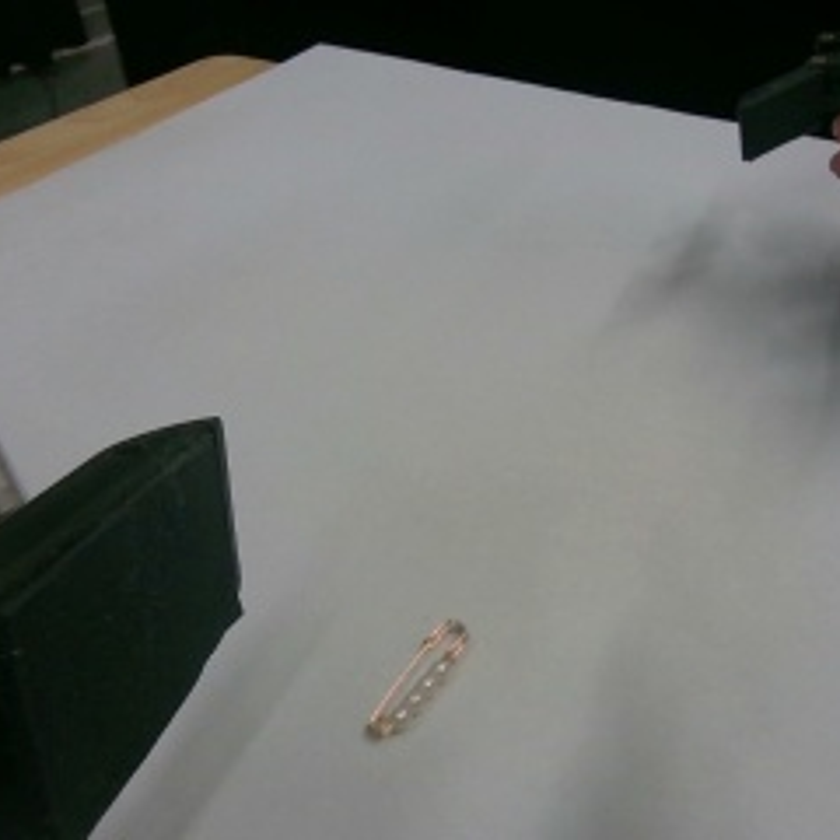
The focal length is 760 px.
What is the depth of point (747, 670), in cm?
21.4
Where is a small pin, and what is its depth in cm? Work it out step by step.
Position in the image: (418, 680)
Endpoints: (378, 739), (459, 625)
Apparent span = sqrt((459 - 378)^2 + (739 - 625)^2) = 140 px
Real span ≈ 3.8 cm
Depth = focal length * real span / apparent span = 760 * 3.8 / 140 = 20.6 cm
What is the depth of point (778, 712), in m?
0.205
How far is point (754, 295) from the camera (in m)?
0.360
